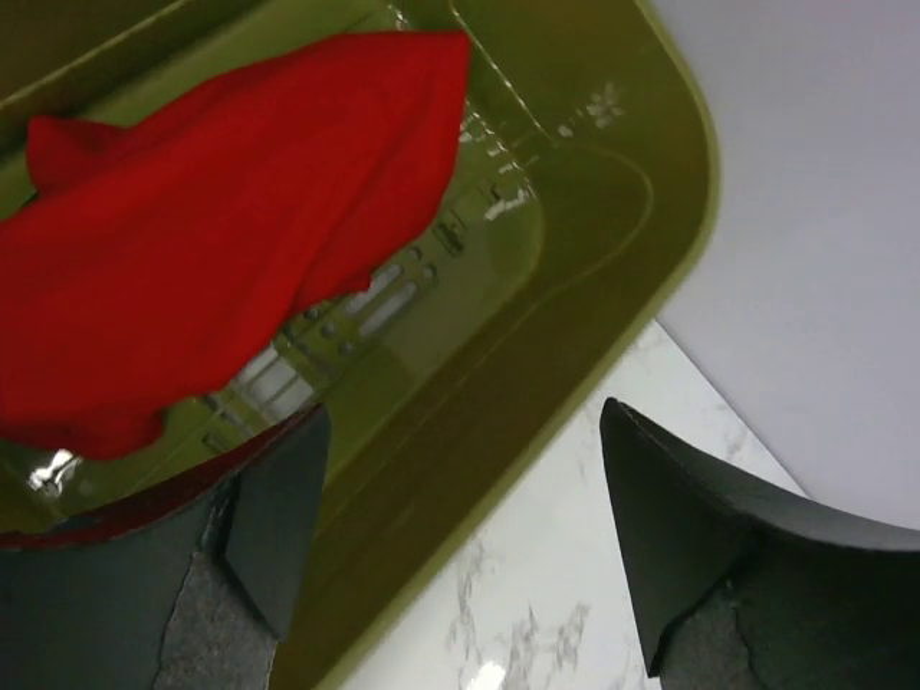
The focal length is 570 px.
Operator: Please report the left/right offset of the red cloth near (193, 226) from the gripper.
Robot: 12.5 cm to the left
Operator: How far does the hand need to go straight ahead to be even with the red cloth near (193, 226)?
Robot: Approx. 12.7 cm
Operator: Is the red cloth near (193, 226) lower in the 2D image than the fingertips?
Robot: No
